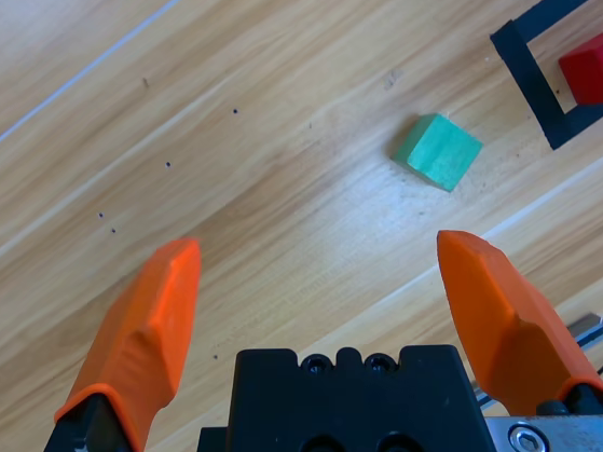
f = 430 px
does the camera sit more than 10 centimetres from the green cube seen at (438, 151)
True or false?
True.
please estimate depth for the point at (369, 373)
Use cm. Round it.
8 centimetres.
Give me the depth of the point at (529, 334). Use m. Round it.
0.10 metres.
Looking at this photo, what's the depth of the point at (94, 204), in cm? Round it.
34 centimetres.
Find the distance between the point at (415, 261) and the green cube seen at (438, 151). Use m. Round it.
0.10 metres.
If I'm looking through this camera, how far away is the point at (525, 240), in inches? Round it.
14 inches.
